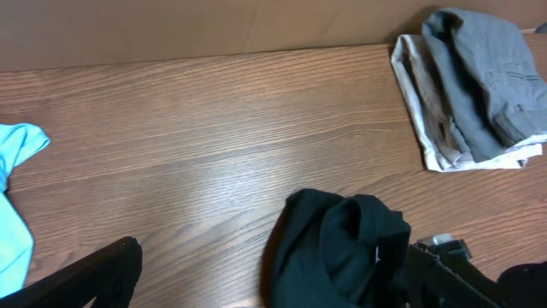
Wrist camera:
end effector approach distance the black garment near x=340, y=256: 0.233 m
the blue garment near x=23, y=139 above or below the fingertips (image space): above
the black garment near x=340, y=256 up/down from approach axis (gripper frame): down by 0.245 m
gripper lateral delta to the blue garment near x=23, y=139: left by 0.323 m
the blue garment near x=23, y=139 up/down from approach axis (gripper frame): down by 0.066 m
